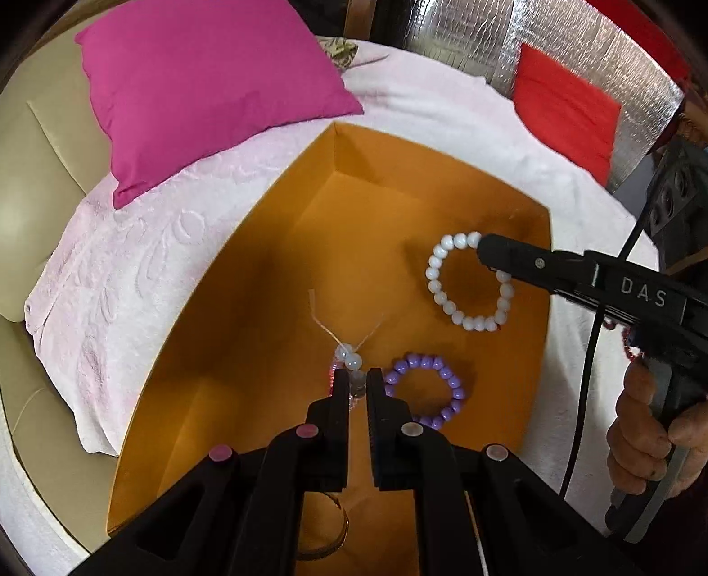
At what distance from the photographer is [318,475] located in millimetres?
60

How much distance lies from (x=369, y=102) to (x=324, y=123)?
0.162m

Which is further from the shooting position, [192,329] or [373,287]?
[373,287]

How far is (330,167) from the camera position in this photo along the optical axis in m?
0.249

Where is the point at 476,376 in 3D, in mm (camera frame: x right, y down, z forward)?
(90, 63, 181)

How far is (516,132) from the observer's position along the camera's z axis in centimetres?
45.5

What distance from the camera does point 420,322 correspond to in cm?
19.7

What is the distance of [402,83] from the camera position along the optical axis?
0.436m

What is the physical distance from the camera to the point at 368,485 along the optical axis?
143 mm

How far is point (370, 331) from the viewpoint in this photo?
0.626 feet

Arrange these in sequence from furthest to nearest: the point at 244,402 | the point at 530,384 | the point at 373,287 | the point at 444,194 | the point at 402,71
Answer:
the point at 402,71, the point at 444,194, the point at 373,287, the point at 244,402, the point at 530,384

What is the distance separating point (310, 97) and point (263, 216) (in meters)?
0.276

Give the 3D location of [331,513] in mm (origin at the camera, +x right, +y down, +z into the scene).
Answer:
(-15, 143, 133)

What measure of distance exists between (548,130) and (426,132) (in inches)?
20.40

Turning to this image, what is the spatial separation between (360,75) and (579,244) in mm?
492

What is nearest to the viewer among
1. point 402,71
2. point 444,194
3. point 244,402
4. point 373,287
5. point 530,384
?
point 530,384

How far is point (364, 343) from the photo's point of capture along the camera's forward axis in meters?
0.186

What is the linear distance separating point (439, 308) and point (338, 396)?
0.131 metres

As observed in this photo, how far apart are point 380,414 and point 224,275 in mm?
126

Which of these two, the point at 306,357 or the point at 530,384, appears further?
the point at 306,357

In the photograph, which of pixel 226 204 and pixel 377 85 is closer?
pixel 226 204

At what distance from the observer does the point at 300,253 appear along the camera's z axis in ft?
0.716

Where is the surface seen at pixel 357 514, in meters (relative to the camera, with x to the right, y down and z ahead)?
(0.002, 0.144, 0.134)
